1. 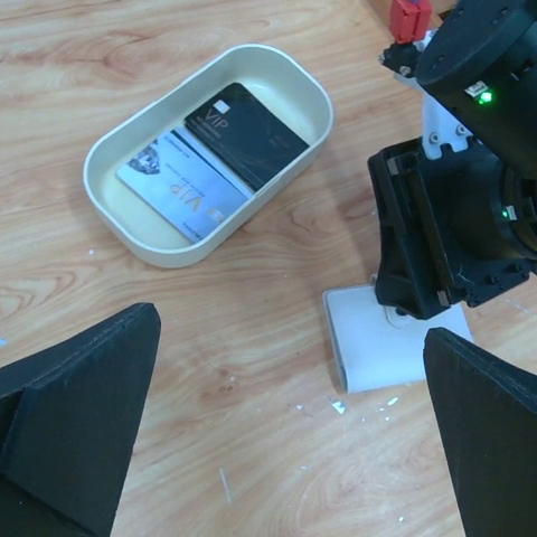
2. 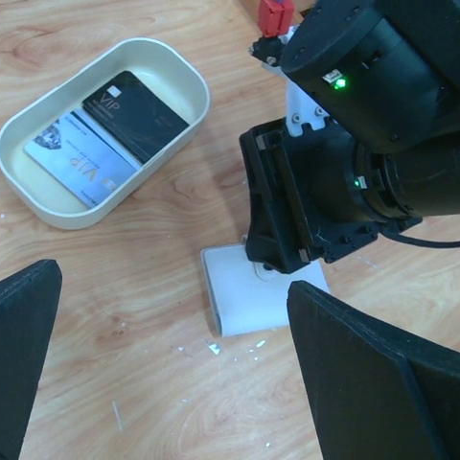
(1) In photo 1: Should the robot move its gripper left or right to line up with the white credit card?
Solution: left
